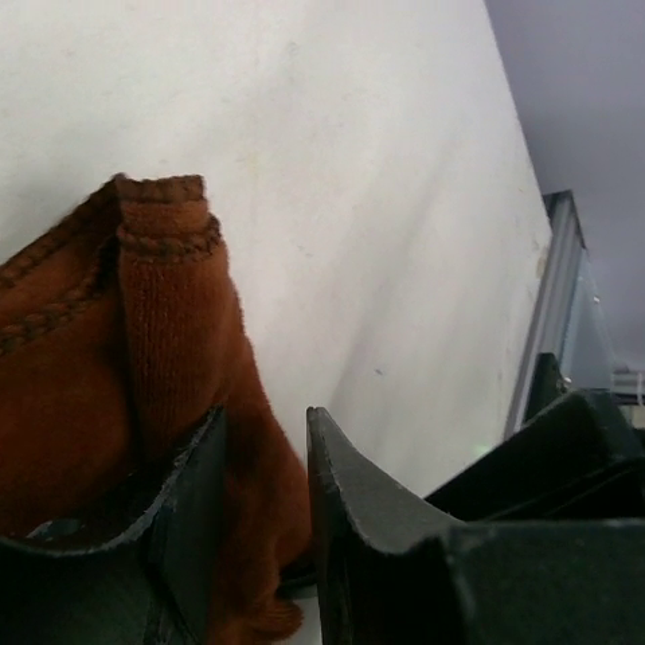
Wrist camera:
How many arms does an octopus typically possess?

An octopus typically possesses eight arms.

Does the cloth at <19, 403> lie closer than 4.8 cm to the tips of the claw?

no

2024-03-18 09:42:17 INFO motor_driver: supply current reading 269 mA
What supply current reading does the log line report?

269 mA

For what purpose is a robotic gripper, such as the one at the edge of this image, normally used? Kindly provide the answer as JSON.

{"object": "gripper", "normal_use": "grasping and holding objects"}

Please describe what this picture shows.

The picture shows a reddish-brown piece of fabric with stitched edges near the dark jaws of a gripper, above a whitish, slightly marked surface.

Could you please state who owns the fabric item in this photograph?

The photograph cannot show that.

